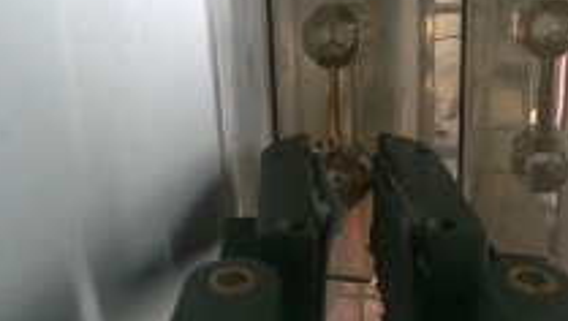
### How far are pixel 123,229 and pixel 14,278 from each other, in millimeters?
19 millimeters

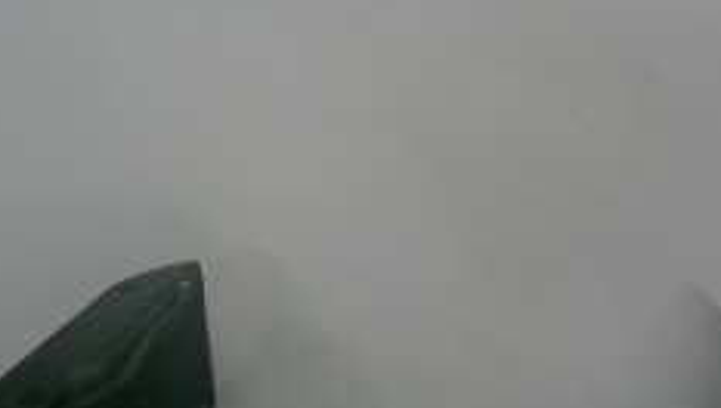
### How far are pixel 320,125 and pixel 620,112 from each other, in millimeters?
58 millimeters

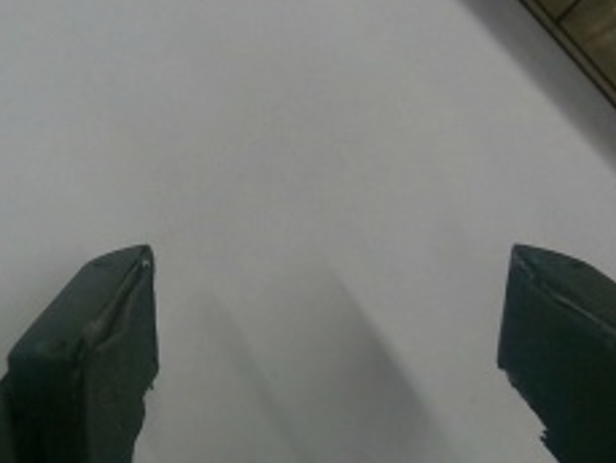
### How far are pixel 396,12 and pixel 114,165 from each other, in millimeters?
99 millimeters

